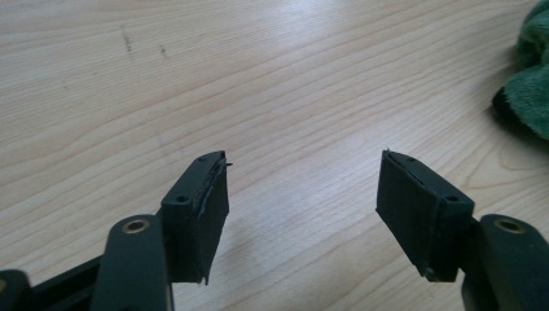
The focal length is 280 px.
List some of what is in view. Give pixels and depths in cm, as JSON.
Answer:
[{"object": "cloth", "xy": [531, 84], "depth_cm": 15.0}]

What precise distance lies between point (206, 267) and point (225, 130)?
9.9 centimetres

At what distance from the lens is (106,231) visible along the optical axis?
13.5cm

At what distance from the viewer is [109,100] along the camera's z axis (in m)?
0.17

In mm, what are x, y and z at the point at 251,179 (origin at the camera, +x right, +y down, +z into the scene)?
(-12, 13, 150)

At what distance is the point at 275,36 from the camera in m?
0.20

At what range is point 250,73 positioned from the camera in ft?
0.61

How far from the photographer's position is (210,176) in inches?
3.28

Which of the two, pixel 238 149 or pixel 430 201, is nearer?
pixel 430 201

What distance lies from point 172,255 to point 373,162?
11.9cm

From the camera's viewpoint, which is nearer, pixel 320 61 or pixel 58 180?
pixel 58 180

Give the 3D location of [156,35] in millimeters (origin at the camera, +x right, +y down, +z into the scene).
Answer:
(-85, -86, 199)

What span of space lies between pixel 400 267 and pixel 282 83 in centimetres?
12.3

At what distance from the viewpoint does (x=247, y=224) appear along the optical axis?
138 mm

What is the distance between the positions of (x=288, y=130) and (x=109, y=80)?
119 mm

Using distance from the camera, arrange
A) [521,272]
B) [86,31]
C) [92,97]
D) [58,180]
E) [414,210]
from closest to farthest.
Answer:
[521,272], [414,210], [58,180], [92,97], [86,31]

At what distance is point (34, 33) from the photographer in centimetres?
19.8

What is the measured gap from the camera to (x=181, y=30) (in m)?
0.20
